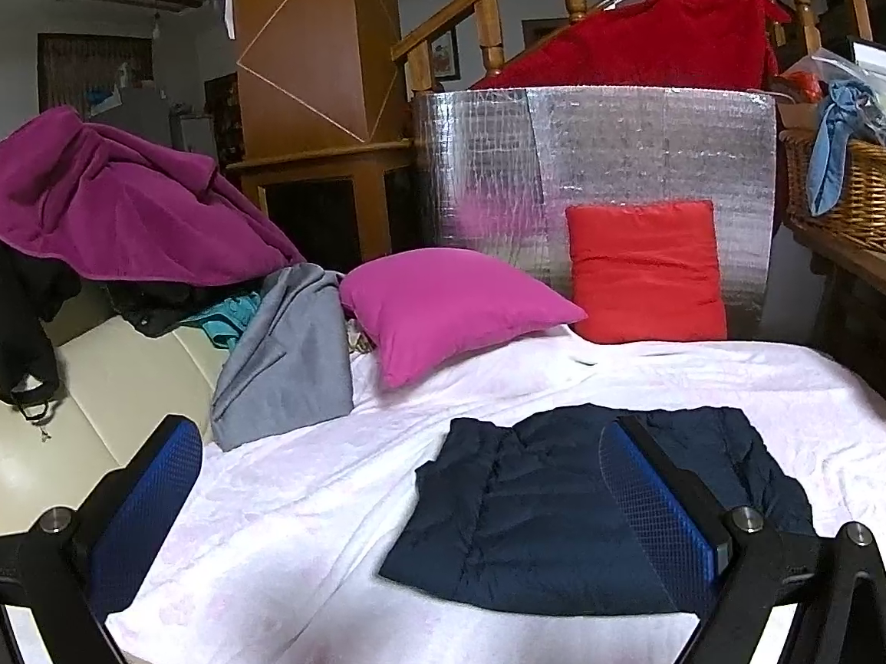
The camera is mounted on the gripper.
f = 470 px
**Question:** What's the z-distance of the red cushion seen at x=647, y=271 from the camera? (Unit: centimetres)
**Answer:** 101.7 cm

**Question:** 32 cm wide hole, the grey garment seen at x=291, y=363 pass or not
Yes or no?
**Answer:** yes

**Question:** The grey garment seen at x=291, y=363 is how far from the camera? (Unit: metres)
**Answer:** 0.851 m

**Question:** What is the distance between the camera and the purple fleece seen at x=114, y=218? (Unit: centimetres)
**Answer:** 66.8 cm

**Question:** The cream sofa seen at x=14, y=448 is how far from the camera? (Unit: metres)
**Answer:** 0.460 m

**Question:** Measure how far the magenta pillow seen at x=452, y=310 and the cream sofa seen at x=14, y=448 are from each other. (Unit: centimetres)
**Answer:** 73.7 cm

